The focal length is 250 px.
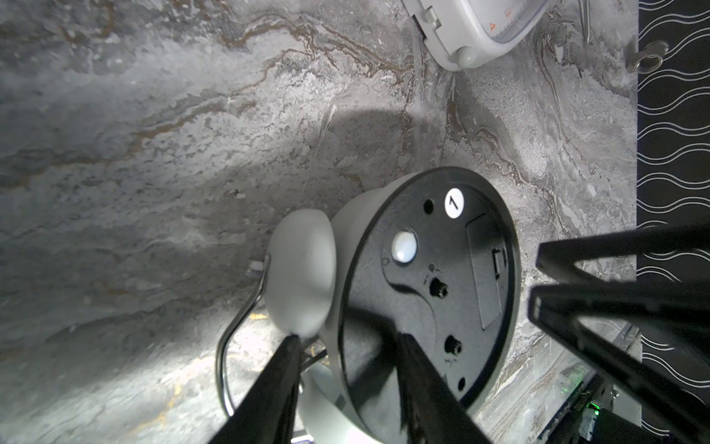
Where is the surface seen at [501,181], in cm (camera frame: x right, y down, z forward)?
(13.3, -2.3, 21.7)

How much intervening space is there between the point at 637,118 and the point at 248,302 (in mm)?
615

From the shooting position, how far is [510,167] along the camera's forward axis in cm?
22.4

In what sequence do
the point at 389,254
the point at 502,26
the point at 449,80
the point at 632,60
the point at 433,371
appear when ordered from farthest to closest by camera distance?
1. the point at 632,60
2. the point at 449,80
3. the point at 502,26
4. the point at 389,254
5. the point at 433,371

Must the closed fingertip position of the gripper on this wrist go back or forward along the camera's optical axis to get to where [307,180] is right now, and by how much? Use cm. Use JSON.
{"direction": "forward", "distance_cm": 3.5}

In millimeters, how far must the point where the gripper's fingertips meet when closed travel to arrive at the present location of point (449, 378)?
51

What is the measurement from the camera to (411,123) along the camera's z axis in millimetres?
164

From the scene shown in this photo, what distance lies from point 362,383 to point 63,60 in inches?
5.81

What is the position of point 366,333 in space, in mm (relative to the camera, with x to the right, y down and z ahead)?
(6, 41, 89)

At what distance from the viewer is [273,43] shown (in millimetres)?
119

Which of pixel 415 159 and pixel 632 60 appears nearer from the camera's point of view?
pixel 415 159

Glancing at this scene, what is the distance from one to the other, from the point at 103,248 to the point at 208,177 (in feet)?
0.143

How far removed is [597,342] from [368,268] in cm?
10.4

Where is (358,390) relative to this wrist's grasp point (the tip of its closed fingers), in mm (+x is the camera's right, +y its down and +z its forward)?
(3, 9, -8)

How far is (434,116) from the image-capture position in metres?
0.174

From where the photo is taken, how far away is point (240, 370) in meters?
0.118

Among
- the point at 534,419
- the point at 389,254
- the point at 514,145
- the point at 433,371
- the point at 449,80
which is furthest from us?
the point at 534,419

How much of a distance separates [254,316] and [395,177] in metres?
0.109

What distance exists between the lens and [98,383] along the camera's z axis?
93mm

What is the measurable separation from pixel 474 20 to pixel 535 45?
15.2 cm

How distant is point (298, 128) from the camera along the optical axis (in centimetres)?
12.6

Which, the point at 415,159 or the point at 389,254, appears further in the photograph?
the point at 415,159

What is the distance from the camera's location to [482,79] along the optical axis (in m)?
0.199

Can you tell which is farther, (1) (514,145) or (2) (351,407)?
(1) (514,145)

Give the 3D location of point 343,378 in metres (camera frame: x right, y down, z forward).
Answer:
(-0.002, 0.054, 0.085)

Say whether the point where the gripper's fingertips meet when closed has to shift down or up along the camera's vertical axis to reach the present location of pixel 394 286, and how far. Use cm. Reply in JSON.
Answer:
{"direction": "up", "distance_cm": 2.3}

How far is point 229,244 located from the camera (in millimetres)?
113
